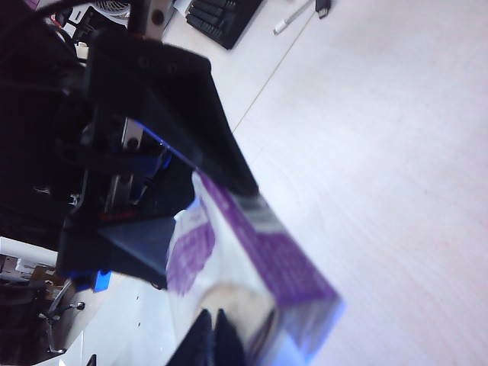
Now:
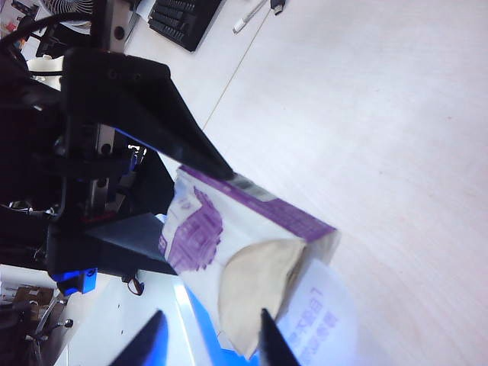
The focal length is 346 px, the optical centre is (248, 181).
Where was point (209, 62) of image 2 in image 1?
[245, 62]
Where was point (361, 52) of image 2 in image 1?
[411, 65]
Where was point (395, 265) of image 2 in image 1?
[435, 291]
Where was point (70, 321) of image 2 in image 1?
[82, 304]
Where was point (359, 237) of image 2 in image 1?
[397, 257]
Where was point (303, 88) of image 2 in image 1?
[344, 96]
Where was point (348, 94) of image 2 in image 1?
[393, 106]
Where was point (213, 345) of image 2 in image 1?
hidden
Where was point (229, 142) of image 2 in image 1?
[262, 145]
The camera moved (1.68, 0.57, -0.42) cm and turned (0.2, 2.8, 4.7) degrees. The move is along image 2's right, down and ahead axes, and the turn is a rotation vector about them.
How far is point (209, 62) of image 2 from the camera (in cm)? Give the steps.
Match in image 1: (245, 62)
Lens distortion: small
Without the rotation = (245, 62) rotated by (-0.2, -2.8, -4.7) degrees = (218, 64)
Parallax in x = 218 - 209 = 9 px, too small to triangulate
Depth: about 61.4 cm
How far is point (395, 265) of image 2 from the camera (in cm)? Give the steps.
Match in image 1: (435, 291)
Lens distortion: small
Without the rotation = (435, 291) rotated by (-0.2, -2.8, -4.7) degrees = (422, 275)
Parallax in x = 422 - 395 = 27 px
Pixels from centre = 422 - 248 = 174 px
Depth = (focal length * move right - pixels from centre * move ahead) / parallax = (346 * 1.68 - 174 * (-0.42)) / 27 = (581.28 - (-73.08)) / 27 = 654.36 / 27 = 24.2 cm
